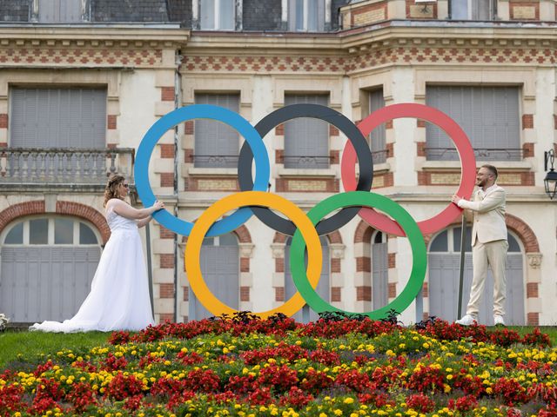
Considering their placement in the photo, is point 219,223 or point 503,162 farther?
point 503,162

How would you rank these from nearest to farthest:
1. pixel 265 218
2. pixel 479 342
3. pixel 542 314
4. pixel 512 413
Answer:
pixel 512 413
pixel 479 342
pixel 265 218
pixel 542 314

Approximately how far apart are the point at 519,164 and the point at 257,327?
13726mm

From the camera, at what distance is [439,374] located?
1235cm

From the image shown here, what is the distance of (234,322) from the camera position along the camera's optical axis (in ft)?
51.8

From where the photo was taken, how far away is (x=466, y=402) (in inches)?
446

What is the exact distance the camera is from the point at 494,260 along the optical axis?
17.1 m

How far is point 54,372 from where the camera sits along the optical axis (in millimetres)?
12703

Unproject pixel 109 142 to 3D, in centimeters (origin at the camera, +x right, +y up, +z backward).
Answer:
(-399, 157, -2753)

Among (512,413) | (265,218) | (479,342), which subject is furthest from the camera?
(265,218)

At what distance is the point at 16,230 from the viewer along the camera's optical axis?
27312 mm

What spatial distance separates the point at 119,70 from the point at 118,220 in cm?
1080

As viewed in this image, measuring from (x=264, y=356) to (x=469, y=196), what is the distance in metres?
6.03

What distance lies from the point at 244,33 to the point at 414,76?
4.31m

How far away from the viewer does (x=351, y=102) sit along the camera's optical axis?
2827 centimetres

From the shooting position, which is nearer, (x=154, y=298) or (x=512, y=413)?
(x=512, y=413)

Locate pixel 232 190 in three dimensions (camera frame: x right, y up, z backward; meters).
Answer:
(-1.10, 0.43, -28.16)

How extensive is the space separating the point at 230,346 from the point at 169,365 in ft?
3.98

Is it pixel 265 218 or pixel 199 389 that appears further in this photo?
pixel 265 218

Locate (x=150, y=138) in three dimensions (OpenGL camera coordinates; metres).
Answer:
(-2.02, 1.10, -18.41)

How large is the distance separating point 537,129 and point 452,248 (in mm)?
3509

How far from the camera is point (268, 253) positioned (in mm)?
27734

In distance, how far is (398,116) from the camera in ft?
61.3
